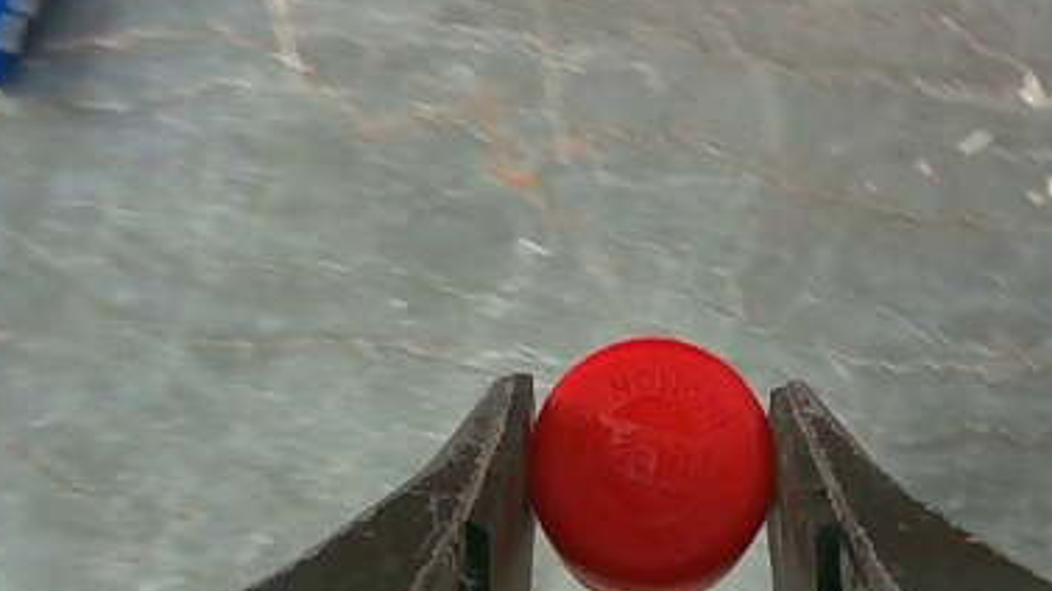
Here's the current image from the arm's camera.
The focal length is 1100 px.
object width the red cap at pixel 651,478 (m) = 0.031
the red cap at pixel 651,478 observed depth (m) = 0.132
